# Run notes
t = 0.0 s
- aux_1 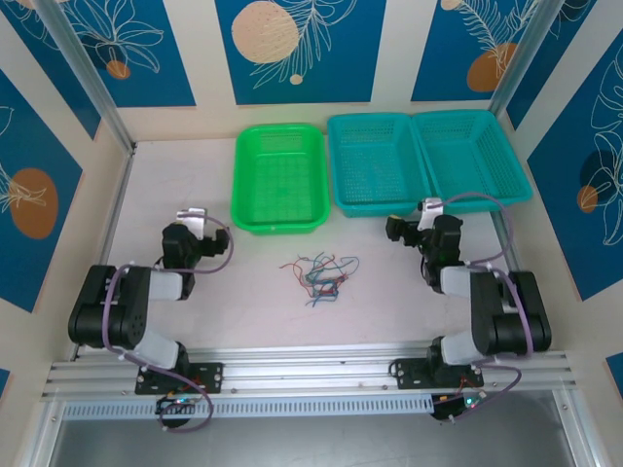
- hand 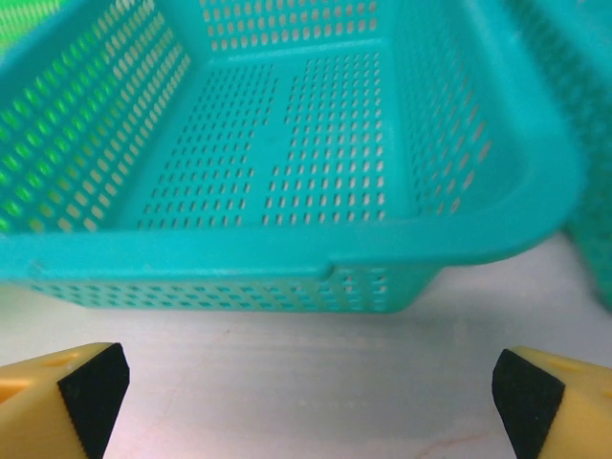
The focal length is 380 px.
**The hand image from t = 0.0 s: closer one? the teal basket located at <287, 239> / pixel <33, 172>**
Looks like the teal basket located at <287, 239>.

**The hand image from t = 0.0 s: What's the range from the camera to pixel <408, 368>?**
Depth: 168 millimeters.

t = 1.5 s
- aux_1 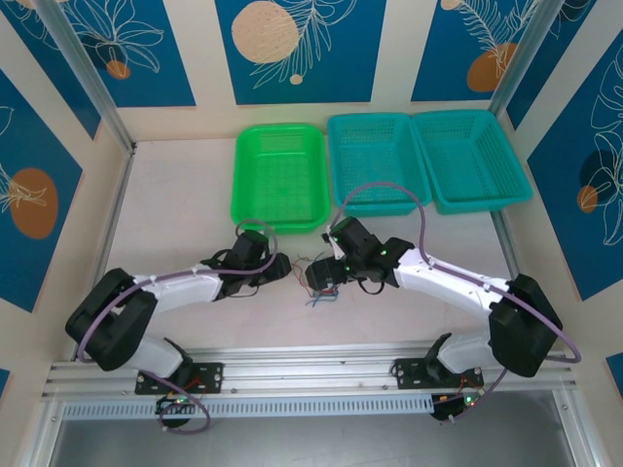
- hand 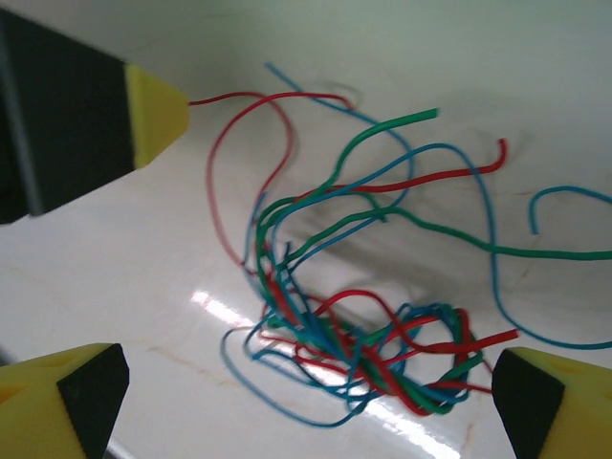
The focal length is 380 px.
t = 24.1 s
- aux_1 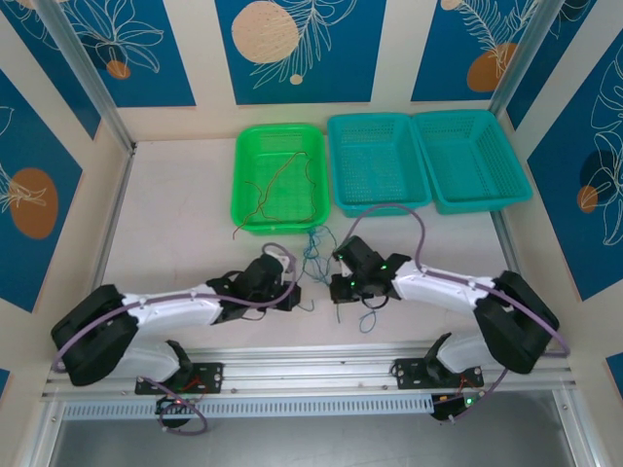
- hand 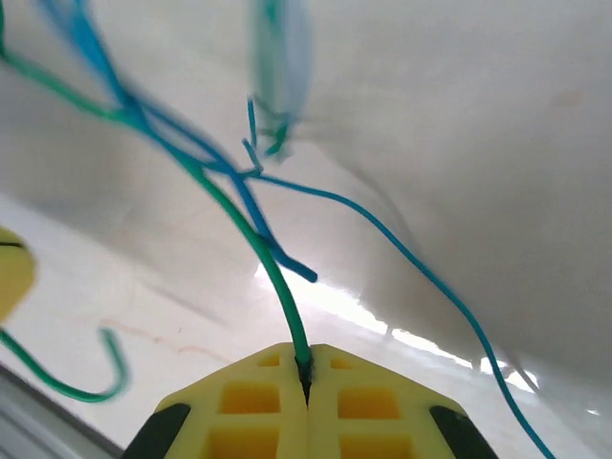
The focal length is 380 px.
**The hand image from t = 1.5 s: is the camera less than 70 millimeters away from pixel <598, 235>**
No

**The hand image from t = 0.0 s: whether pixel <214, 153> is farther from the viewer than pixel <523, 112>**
Yes

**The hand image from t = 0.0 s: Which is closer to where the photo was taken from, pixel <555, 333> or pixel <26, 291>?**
Pixel <555, 333> is nearer.

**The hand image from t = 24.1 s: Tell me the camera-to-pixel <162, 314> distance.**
Roughly 161 millimeters.

